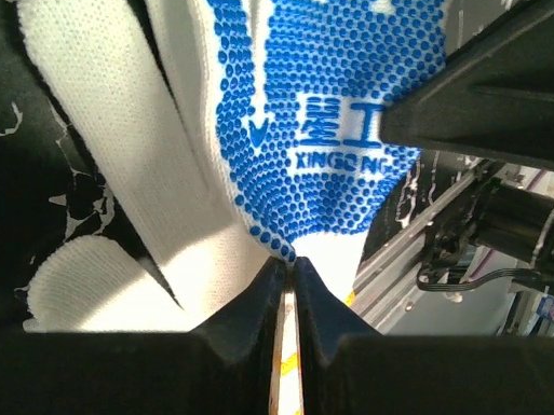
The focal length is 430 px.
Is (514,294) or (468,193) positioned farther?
(514,294)

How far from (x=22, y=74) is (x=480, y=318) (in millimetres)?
647

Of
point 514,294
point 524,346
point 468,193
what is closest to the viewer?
point 524,346

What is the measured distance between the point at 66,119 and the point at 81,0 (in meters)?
0.03

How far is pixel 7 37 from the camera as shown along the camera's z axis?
0.10m

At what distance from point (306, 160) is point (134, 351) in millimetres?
132

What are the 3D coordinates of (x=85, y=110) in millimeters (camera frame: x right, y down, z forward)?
(-49, -25, 111)

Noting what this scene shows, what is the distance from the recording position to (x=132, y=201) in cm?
13.3

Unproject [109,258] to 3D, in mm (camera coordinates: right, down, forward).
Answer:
(-52, 16, 133)

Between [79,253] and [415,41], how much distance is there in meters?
0.14

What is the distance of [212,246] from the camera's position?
6.53 inches

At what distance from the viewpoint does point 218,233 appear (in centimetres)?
16.8

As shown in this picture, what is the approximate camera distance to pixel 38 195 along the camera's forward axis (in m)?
0.12

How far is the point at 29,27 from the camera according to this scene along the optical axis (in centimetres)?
9.7

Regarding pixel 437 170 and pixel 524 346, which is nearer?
pixel 524 346

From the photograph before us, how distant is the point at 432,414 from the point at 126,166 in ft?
0.38

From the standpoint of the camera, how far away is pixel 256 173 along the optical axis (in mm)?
143

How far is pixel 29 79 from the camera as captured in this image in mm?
104

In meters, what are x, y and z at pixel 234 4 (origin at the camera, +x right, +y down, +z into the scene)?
(-0.012, -0.060, 0.126)

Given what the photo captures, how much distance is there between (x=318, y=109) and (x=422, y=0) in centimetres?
5.5

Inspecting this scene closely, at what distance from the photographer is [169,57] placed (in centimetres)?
12.3

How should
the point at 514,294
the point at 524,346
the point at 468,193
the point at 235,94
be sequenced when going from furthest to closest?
the point at 514,294, the point at 468,193, the point at 235,94, the point at 524,346

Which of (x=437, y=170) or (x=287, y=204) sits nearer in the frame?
(x=287, y=204)
